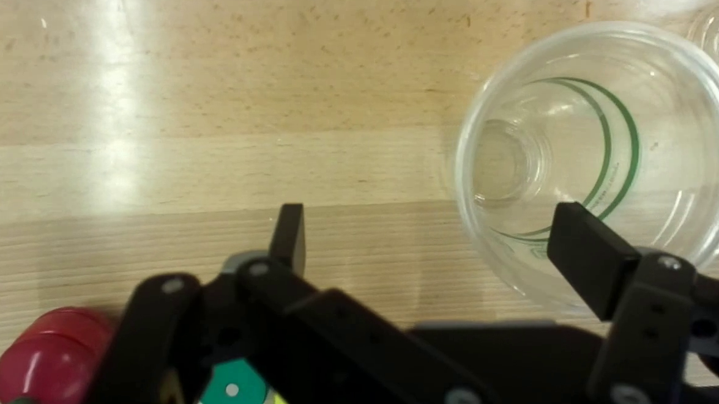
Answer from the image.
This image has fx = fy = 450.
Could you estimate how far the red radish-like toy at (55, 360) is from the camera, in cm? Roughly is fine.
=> Its depth is about 22 cm.
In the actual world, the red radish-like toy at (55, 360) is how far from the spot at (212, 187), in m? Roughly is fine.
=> It comes to 0.11 m.
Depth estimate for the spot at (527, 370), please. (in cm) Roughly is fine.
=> The camera is 8 cm from the spot at (527, 370).
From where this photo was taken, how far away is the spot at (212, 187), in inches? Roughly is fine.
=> Maybe 10 in.
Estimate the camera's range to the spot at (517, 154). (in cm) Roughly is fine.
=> Close to 26 cm.
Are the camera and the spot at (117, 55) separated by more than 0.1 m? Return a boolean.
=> true
